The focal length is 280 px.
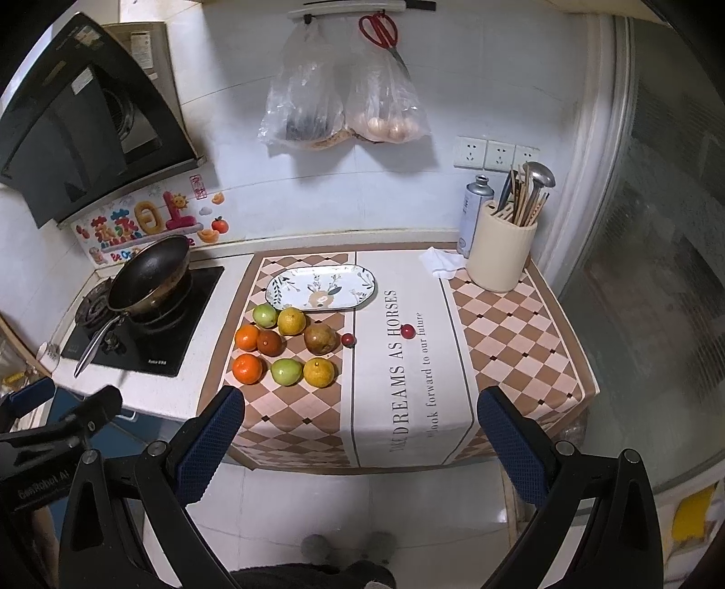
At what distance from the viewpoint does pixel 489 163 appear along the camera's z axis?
0.648 metres

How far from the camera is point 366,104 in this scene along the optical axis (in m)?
0.485

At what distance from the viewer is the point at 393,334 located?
0.617 meters

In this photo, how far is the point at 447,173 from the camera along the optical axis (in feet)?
2.258

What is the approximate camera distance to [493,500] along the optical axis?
0.933 meters

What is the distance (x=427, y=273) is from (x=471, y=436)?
43.6 centimetres

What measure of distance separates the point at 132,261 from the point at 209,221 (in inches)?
11.83

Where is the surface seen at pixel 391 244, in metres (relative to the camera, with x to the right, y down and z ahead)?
(0.094, -0.193, 0.848)

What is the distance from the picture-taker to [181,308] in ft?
2.242

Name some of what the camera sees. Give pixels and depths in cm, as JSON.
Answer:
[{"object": "oval plate", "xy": [358, 283], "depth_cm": 72.2}, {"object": "checkered cloth", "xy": [512, 326], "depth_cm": 60.6}]

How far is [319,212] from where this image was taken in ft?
2.576

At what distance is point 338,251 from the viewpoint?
837mm

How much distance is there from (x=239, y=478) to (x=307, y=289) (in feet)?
3.332

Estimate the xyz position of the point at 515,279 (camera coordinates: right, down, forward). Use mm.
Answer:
(402, -73, 653)

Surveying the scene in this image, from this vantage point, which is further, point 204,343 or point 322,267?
point 322,267

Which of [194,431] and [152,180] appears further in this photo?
[152,180]

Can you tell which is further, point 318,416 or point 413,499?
point 413,499

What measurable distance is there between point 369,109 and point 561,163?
59.2 cm
